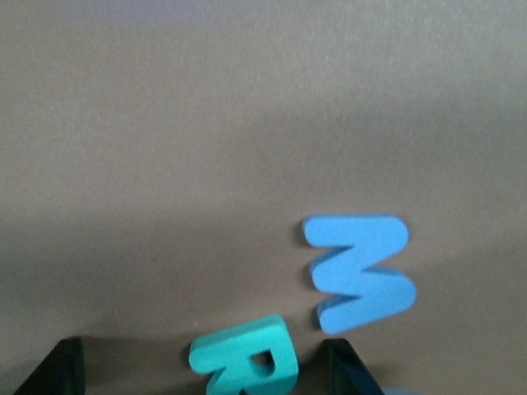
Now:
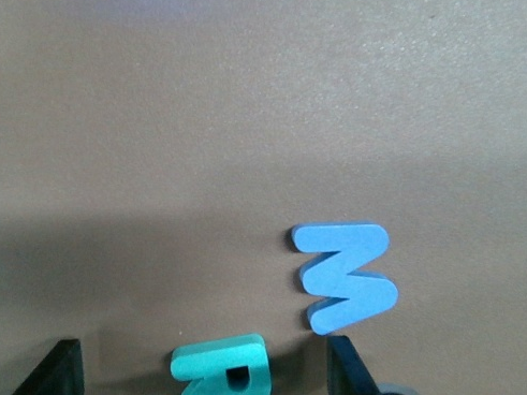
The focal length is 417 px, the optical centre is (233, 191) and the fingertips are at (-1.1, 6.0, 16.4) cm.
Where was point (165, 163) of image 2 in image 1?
[171, 158]
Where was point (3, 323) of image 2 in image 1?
[9, 329]
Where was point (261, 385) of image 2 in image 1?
[287, 368]
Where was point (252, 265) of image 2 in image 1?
[261, 259]
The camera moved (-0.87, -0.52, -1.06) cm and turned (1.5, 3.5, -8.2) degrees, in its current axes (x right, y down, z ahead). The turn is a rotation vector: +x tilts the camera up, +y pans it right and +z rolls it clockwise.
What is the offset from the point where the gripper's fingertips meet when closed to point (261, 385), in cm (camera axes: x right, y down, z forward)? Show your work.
In image 1: (287, 368)
Lens distortion: small
Corrected for the turn = (287, 368) rotated by (-1.5, -3.5, 8.2) degrees = (235, 384)
Disparity in x = 235 - 261 = -26 px
Pixels from centre = 235 - 233 = 2 px
Depth = (focal length · move right - pixels from centre · move ahead) / disparity = (417 · (-0.87) - 2 · (-1.06)) / (-26) = (-362.79 - (-2.12)) / (-26) = -360.67 / (-26) = 13.9 cm
Right of the camera = (x - centre x) · depth / focal length = (261 - 233) · 13.9 / 417 = 0.9 cm
Down from the camera = (y - centre y) · depth / focal length = (385 - 191) · 13.9 / 417 = 6.5 cm
Offset = (right, down, depth) - fingertips = (0.9, 6.5, 13.9) - (-1.1, 6.0, 16.4) = (2.0, 0.5, -2.5) cm
Between the fingers? maybe
